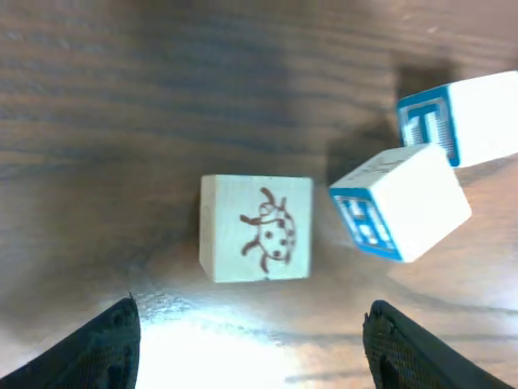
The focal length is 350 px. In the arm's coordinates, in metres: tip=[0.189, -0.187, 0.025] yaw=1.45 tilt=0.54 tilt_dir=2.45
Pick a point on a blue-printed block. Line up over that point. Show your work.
Blue-printed block: pixel (464, 115)
Where the gripper would land: (220, 285)
Offset right in the image ≈ 0.079 m
Offset up in the image ≈ 0.061 m
Image right, in the arm's axes = (cos(yaw), sin(yaw)) = (cos(1.45), sin(1.45)) = (0.121, 0.993)
Image up, in the arm's axes = (-sin(yaw), cos(yaw)) = (-0.993, 0.121)
Move = offset right * image right + offset up * image up = 0.079 * (0.121, 0.993) + 0.061 * (-0.993, 0.121) = (-0.051, 0.086) m
New position = tip + move = (0.189, -0.187) + (-0.051, 0.086) = (0.138, -0.101) m
Distance to move = sqrt((-0.051)^2 + 0.086^2) = 0.100 m
Lined up before moving (within 0.02 m)? 0.100 >= 0.02, so no
